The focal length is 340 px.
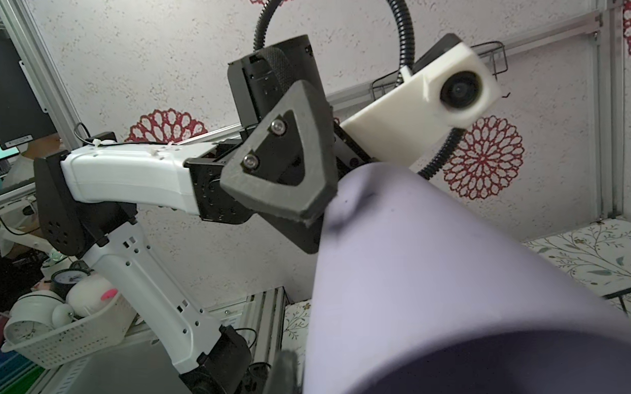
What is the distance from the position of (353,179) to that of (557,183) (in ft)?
2.522

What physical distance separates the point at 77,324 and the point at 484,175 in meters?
0.924

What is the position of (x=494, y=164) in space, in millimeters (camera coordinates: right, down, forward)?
(378, -66, 728)

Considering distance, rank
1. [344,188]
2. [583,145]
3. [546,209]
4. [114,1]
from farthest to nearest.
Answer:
[546,209], [583,145], [114,1], [344,188]

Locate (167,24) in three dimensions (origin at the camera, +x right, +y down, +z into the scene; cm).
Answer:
(-28.0, -30.6, 61.8)

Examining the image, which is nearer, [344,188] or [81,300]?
[344,188]

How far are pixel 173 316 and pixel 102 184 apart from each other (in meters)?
0.184

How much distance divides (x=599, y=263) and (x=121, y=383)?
2.995ft

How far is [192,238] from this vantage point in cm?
77.8

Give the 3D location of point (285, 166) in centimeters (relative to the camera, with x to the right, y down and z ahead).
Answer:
(-1.5, -1.5, 17.1)

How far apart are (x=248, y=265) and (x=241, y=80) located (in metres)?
0.595

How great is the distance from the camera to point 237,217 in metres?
0.312

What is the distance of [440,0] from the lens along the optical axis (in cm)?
61.8

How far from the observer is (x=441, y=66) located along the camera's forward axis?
0.187m

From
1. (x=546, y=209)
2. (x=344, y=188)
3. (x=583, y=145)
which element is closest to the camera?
(x=344, y=188)

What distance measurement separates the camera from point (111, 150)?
0.360m

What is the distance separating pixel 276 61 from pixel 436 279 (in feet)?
0.690

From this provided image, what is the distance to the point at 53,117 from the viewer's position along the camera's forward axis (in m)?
0.664

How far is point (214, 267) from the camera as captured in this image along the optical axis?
805mm

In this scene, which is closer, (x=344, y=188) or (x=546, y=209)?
(x=344, y=188)

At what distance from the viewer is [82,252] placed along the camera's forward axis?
1.327 feet

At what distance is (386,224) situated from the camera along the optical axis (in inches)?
4.00

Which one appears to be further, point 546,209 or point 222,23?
point 546,209
